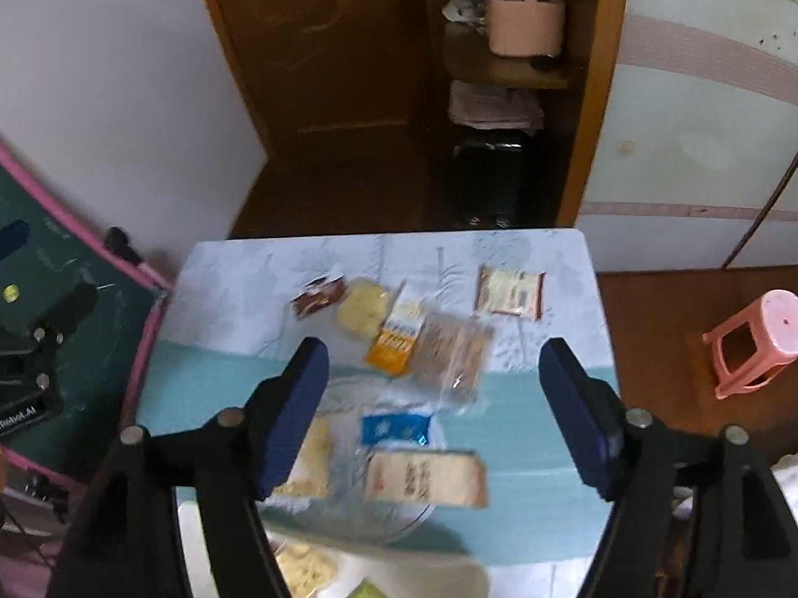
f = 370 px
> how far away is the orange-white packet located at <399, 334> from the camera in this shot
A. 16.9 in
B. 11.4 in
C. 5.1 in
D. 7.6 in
A
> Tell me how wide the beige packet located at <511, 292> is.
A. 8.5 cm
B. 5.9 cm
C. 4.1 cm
A
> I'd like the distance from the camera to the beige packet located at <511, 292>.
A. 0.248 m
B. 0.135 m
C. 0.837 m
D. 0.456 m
D
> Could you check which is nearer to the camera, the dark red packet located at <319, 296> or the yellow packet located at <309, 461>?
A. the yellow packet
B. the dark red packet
A
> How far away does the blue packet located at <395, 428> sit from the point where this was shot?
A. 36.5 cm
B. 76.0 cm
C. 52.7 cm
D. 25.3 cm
A
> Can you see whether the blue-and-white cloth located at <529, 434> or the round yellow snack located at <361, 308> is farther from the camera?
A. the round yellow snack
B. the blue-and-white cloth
A
